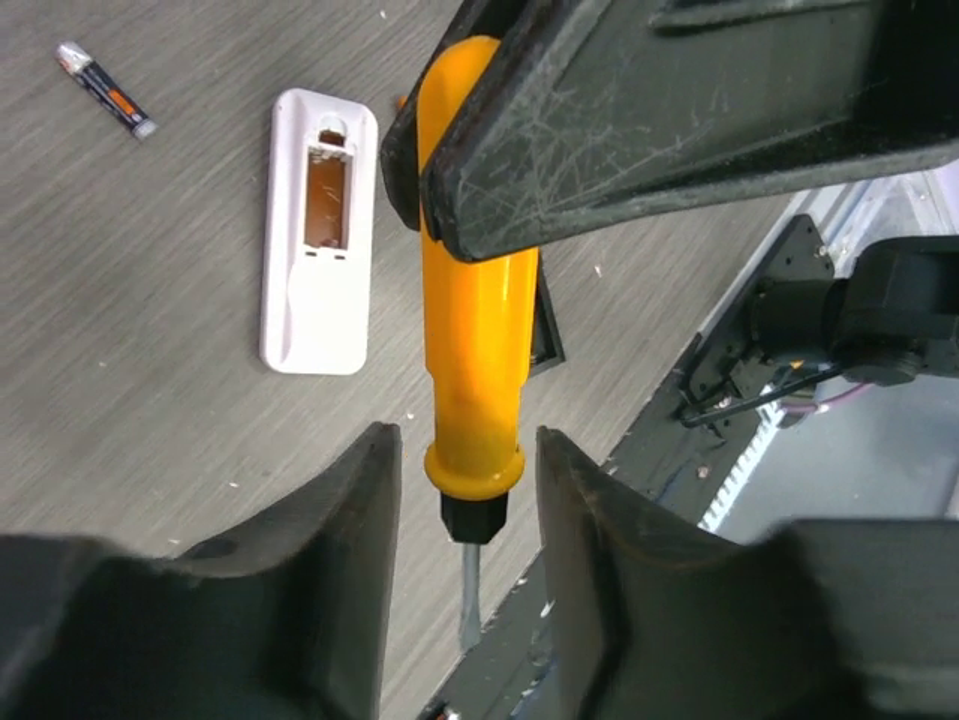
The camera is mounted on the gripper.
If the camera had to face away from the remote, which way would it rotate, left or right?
right
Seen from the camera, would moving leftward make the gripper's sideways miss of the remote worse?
no
